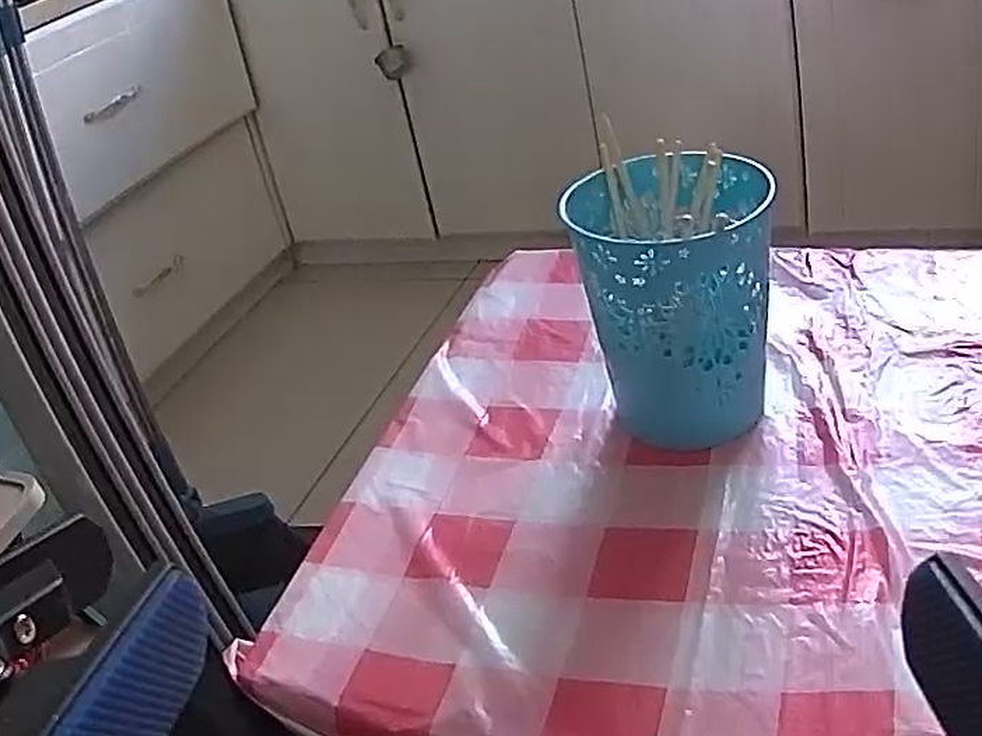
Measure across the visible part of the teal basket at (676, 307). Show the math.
Real span ≈ 10.4 cm
Edges: (592, 316), (767, 296)
Span in the image = √((767 - 592)² + (316 - 296)²) = 176 px
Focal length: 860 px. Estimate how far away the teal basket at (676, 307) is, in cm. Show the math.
Distance from the camera = focal length · real span / span in the image = 860 · 10.4 / 176 = 50.8 cm
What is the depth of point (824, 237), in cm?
149.5
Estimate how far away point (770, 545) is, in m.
0.46
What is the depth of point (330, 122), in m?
1.66
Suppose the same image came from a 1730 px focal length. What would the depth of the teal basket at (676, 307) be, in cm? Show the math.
Distance from the camera = focal length · real span / span in the image = 1730 · 10.4 / 176 = 102.2 cm
